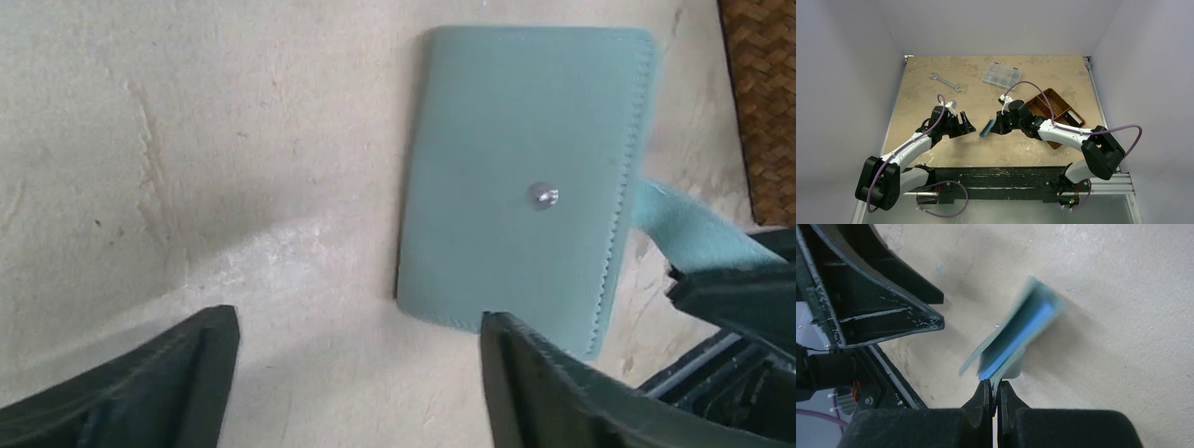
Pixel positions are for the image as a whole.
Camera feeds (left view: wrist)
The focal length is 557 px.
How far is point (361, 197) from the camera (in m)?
0.199
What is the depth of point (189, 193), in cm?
16.1
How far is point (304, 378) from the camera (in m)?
0.202
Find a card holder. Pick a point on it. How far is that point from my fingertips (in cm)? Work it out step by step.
Where the fingertips would meet: pixel (357, 320), depth ≈ 14.8 cm
Card holder: pixel (528, 174), depth ≈ 18.5 cm
Forward = object depth − fingertip depth = 18.5 − 14.8 = 3.7 cm
Right of the fingertips ≈ 5.5 cm
Down from the fingertips ≈ -4.2 cm
Distance = √(forward² + right² + down²) = √(3.7² + 5.5² + (-4.2)²) = 7.8 cm
